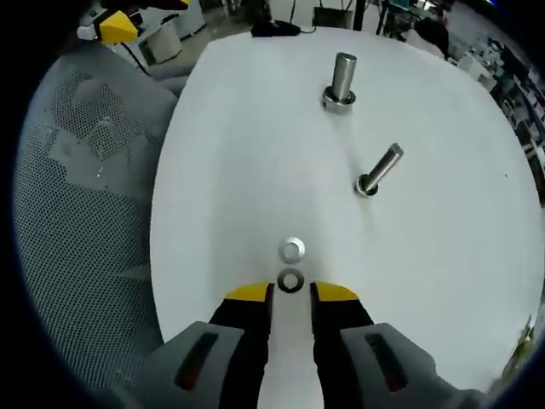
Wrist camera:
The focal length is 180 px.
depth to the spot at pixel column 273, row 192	14.3 centimeters
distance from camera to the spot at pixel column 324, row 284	9.9 centimeters
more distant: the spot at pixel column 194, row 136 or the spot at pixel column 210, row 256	The spot at pixel column 194, row 136
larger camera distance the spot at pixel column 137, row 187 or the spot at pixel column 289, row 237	The spot at pixel column 137, row 187
